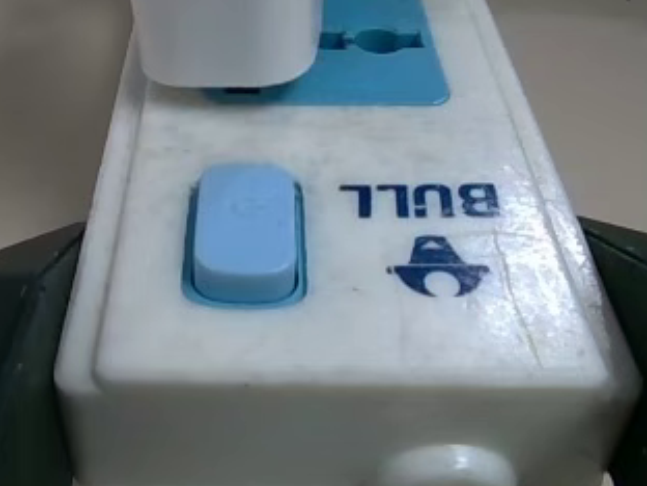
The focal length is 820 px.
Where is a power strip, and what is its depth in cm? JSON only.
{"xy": [448, 356], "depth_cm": 7.8}
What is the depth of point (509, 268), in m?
0.086
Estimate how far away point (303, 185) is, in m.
0.095
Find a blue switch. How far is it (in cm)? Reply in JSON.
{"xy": [247, 227], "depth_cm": 8.5}
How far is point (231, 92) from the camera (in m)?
0.106
